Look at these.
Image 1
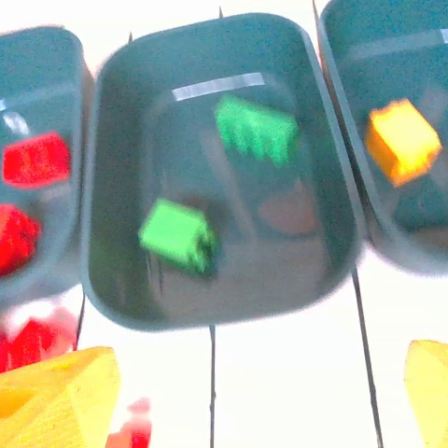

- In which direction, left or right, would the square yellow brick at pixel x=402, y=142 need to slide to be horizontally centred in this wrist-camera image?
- Left.
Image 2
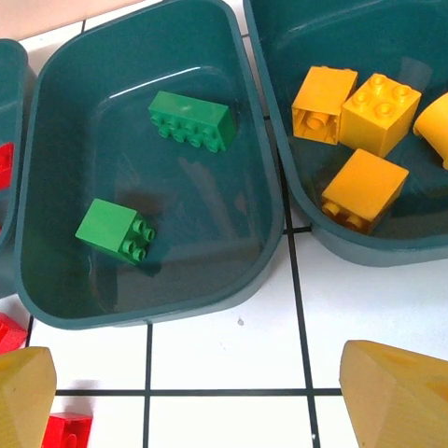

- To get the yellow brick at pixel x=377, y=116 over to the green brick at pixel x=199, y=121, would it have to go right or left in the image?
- Left.
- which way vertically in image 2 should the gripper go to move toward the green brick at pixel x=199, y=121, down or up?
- Up.
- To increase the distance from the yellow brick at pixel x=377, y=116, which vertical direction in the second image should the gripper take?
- Down.
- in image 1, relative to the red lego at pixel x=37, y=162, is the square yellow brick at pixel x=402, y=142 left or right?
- Right.
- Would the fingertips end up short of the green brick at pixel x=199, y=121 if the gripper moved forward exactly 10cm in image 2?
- Yes.
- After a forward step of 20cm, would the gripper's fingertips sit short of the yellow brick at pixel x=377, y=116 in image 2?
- No.
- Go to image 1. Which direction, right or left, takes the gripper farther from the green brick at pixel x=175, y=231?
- Right.
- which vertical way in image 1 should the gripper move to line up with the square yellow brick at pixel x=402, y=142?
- Up.
